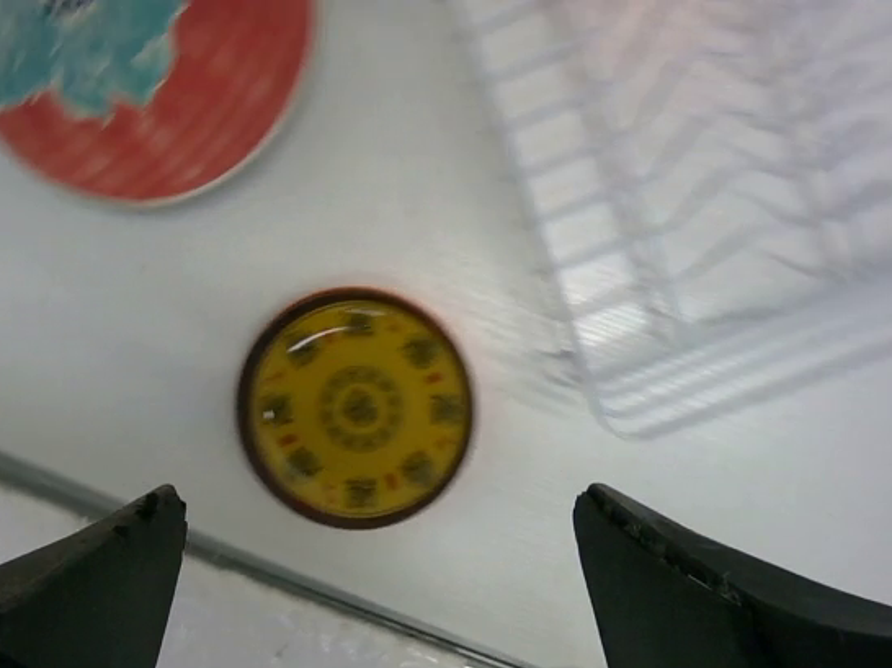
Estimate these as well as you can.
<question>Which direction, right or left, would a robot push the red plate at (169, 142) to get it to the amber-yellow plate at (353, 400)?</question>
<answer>right</answer>
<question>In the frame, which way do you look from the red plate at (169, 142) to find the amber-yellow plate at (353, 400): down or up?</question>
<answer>down</answer>
